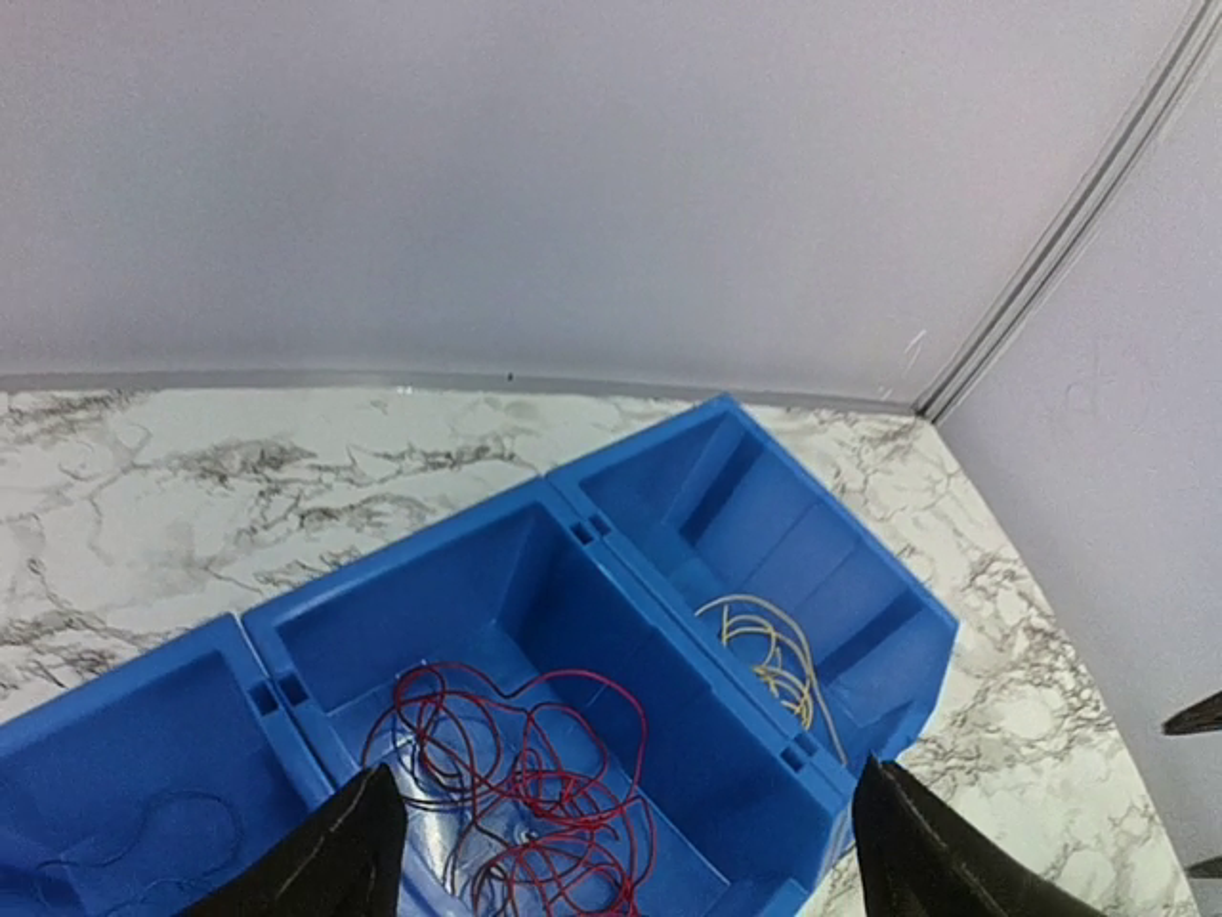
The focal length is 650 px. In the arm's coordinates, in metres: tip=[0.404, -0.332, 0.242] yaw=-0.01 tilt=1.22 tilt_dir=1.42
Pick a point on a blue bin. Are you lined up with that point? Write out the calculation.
Blue bin: pixel (155, 778)
Going straight down, the gripper lands at: (457, 906)
Gap right in the image ≈ -0.145 m
Gap up in the image ≈ 0.023 m
Image right, in the arm's axes = (cos(yaw), sin(yaw)) = (cos(-0.01), sin(-0.01)) = (1.000, -0.010)
Image up, in the arm's axes = (-sin(yaw), cos(yaw)) = (0.010, 1.000)
Move = gap right · image right + gap up · image up = -0.145 · (1.000, -0.010) + 0.023 · (0.010, 1.000) = (-0.145, 0.024) m
Target = tip + move = (0.404, -0.332) + (-0.145, 0.024) = (0.259, -0.308) m
Distance to move = √((-0.145)² + 0.024²) = 0.147 m
Lined up (within 0.02 m)? 0.147 ≥ 0.02, so no
